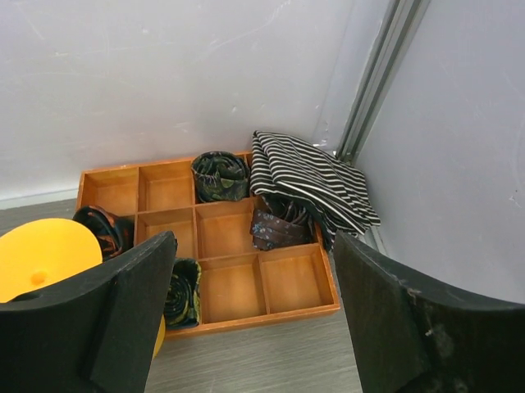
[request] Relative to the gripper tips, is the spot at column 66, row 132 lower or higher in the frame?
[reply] Higher.
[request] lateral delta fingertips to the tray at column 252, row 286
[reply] 0.6cm to the left.
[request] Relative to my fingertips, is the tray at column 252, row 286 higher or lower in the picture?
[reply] Lower.
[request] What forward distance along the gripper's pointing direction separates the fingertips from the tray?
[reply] ~11.4cm.
